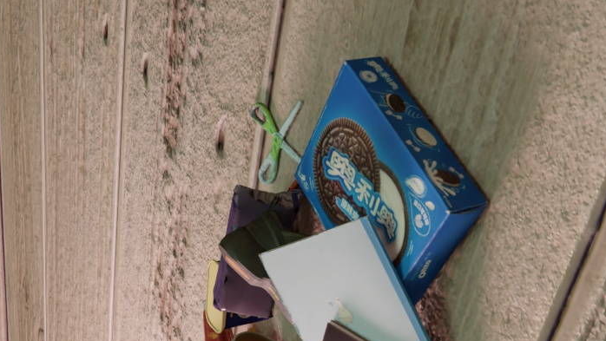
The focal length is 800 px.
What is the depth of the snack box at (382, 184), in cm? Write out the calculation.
Edges: (327, 98), (447, 260)
True size ≈ 23.4 cm
Size in the image = √((447 − 327)² + (260 − 98)²) = 202 px
Depth = focal length × true size / size in the image = 800 × 23.4 / 202 = 92.7 cm
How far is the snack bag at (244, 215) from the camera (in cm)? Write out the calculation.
Edges: (268, 192), (237, 325)
True size ≈ 19.4 cm
Size in the image = √((268 − 237)² + (325 − 192)²) = 137 px
Depth = focal length × true size / size in the image = 800 × 19.4 / 137 = 113.3 cm
